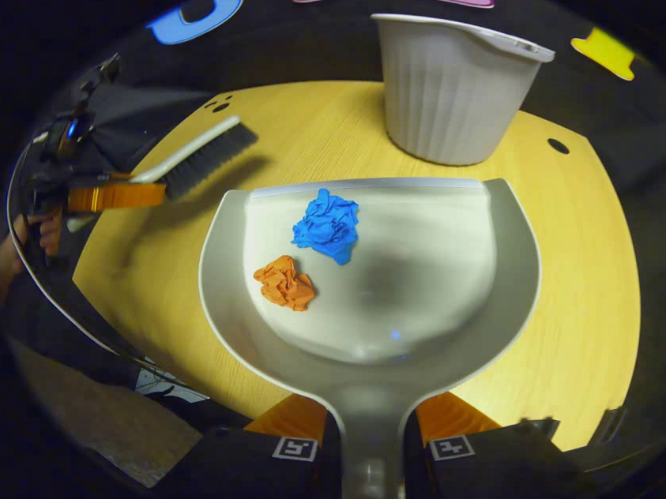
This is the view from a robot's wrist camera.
1. For the surface at (x=467, y=306) and the surface at (x=560, y=234), which is farther from the camera?
The surface at (x=560, y=234), I'd say.
2. Now determine: the surface at (x=363, y=233) or the surface at (x=253, y=179), which is farther from the camera?
The surface at (x=253, y=179) is the farther one.
3. Compute the depth of the surface at (x=316, y=172) in camera coordinates.
I'd say 0.361 meters.
4. Could you estimate how far the surface at (x=235, y=264) is from the camera?
Approximately 0.186 meters.
5. Range to the surface at (x=335, y=320)?
I'd say 0.169 meters.
6. Quick check: how far is the surface at (x=467, y=306) from the surface at (x=335, y=320)?
Around 0.092 meters.
7. Let me check the distance from the surface at (x=316, y=172) to the surface at (x=253, y=179).
About 0.105 meters, straight-line.
